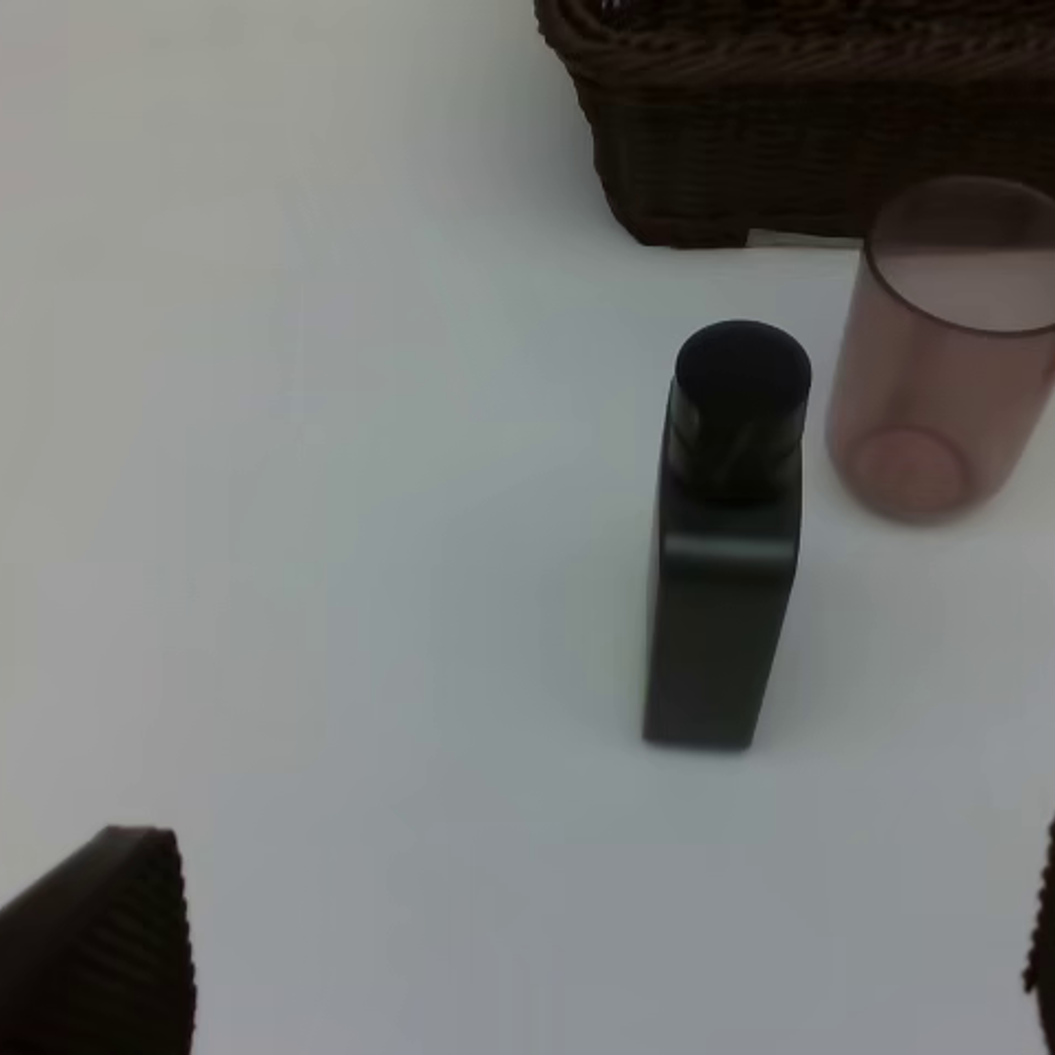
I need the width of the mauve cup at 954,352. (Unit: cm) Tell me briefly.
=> Best guess: 6.2 cm.
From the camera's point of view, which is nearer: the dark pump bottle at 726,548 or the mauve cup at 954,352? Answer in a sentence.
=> That would be the dark pump bottle.
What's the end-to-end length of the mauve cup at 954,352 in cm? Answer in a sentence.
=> It measures roughly 10.7 cm.
